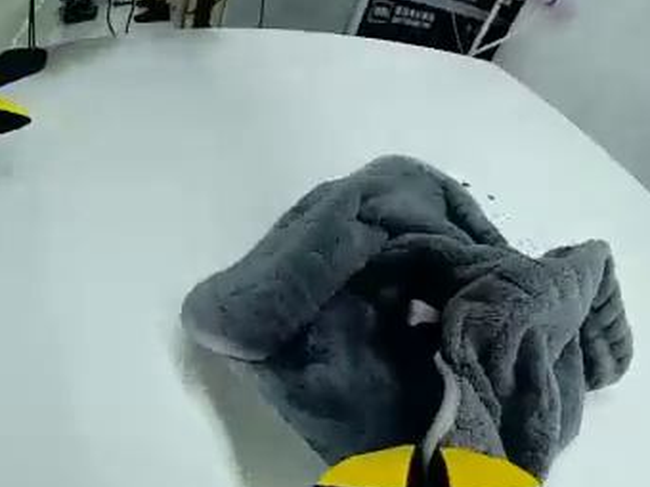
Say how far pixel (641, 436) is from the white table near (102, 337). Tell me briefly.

Just about 42.8 centimetres.

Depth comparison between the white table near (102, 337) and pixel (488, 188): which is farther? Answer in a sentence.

Pixel (488, 188) is the more distant one.

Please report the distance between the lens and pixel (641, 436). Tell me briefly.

24.1 centimetres.

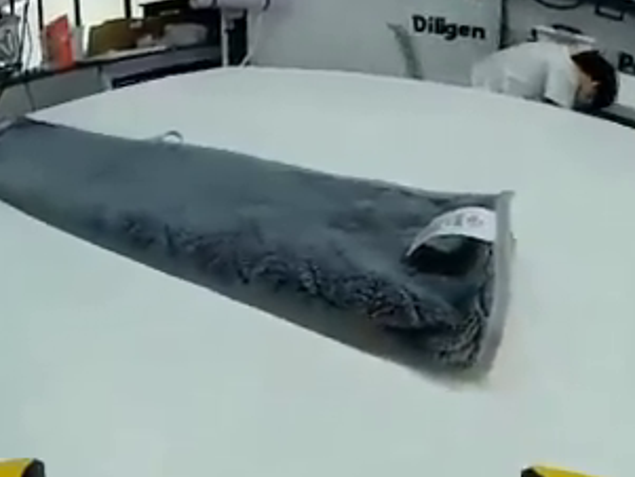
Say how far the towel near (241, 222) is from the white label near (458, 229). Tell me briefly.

Just about 12.0 centimetres.

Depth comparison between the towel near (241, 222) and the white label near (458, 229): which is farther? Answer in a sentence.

The towel is the more distant one.

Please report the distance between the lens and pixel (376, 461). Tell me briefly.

14.2 centimetres.

